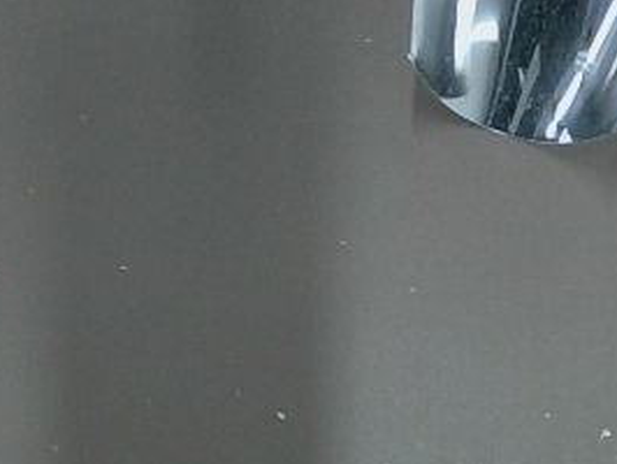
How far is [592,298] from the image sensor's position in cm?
32.7

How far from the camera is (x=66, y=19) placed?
0.346 metres

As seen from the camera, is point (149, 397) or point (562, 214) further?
point (149, 397)

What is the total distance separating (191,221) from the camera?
0.346m

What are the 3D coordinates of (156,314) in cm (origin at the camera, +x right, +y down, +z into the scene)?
(-4.7, 2.6, 35.0)

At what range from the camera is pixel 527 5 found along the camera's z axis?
0.305 metres

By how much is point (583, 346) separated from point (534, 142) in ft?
0.216

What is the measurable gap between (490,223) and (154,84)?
0.373 ft

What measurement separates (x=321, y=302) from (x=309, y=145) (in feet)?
0.163

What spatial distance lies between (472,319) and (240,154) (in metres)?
0.089

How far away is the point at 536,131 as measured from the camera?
0.316 metres

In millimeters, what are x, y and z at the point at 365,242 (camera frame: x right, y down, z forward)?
(18, 3, 338)

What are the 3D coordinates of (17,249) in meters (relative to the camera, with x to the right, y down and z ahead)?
(-0.090, 0.005, 0.355)

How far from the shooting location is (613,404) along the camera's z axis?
329 millimetres

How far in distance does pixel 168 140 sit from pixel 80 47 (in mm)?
40

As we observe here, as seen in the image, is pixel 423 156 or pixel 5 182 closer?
pixel 423 156

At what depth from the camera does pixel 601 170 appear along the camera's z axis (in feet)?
1.061

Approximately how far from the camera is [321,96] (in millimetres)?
336

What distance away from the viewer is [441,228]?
333 millimetres

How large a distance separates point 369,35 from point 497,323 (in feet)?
0.323
